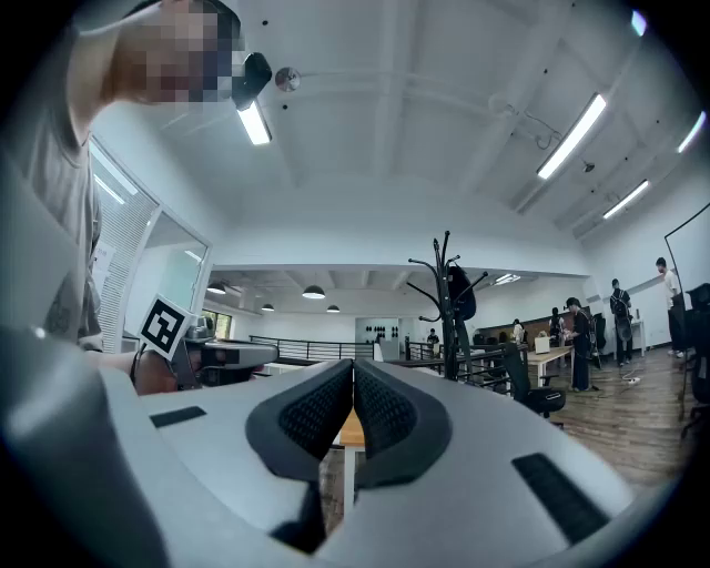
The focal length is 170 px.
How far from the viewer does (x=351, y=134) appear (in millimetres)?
1862

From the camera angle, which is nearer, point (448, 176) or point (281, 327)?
point (448, 176)

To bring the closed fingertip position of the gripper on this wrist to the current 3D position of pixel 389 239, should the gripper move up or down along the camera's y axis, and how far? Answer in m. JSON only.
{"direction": "up", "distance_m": 0.615}

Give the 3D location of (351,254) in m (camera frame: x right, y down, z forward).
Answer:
(-0.059, -0.332, 2.132)

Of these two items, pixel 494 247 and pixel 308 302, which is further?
pixel 308 302

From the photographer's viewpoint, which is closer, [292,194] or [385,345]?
[292,194]

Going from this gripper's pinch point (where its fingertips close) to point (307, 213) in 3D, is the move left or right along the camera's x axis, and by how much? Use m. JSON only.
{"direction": "left", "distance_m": 0.705}

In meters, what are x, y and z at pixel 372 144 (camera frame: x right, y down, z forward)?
(0.234, -1.928, 1.993)

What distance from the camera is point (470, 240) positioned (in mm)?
2212

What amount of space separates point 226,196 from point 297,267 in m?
1.990

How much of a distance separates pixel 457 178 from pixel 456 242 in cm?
121.2

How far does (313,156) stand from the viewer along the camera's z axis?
84.99 inches

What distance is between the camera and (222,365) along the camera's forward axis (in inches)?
6.32

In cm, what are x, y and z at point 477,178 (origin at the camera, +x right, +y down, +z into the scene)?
(201.9, -169.8, 215.7)

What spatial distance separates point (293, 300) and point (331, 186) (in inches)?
169.61

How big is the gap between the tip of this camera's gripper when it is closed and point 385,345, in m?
6.934

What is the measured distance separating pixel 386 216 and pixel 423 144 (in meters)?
1.209

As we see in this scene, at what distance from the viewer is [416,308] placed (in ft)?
19.373

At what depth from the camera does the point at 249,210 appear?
2.372m

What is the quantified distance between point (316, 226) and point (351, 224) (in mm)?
487

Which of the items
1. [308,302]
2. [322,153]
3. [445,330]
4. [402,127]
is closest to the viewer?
[445,330]

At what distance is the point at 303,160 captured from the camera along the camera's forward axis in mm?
2203

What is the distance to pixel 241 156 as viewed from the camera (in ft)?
6.125

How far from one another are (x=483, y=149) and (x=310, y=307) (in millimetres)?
6043

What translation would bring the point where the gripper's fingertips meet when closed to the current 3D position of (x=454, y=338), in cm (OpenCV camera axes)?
(40.1, 18.1, 48.8)

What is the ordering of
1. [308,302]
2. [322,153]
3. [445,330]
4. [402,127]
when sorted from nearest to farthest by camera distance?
[445,330] → [402,127] → [322,153] → [308,302]

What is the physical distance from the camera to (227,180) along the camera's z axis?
86.92 inches
